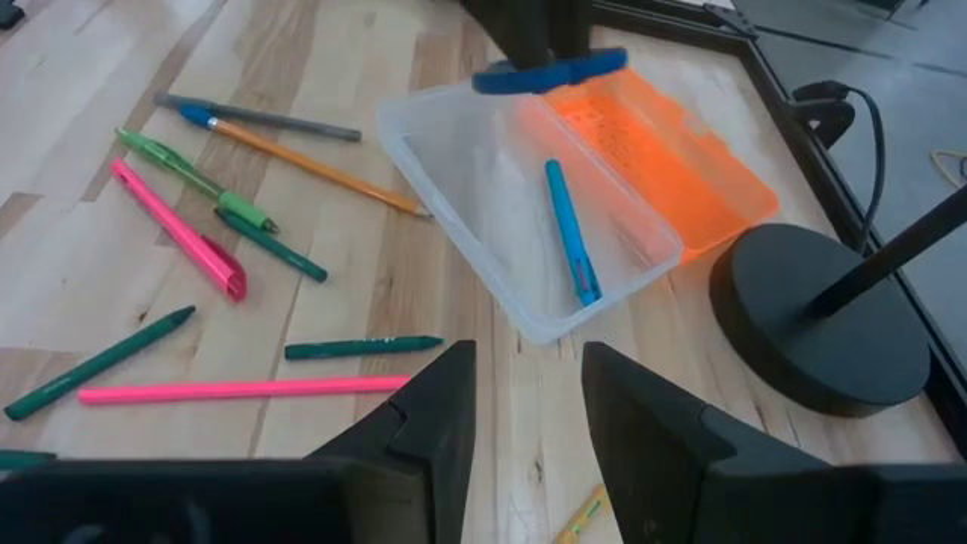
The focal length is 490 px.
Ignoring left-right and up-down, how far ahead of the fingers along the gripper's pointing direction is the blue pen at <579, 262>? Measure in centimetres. 22.3
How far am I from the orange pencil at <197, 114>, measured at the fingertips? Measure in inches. 14.0
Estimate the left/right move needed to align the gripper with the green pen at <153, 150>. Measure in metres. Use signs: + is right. -0.233
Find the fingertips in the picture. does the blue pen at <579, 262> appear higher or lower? higher
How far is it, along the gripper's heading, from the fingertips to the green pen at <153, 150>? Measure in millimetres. 238
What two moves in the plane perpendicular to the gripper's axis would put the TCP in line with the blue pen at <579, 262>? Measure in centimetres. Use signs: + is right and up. (+5.3, -5.4)
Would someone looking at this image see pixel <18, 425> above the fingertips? no
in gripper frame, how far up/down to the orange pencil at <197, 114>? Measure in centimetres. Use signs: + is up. +4.1
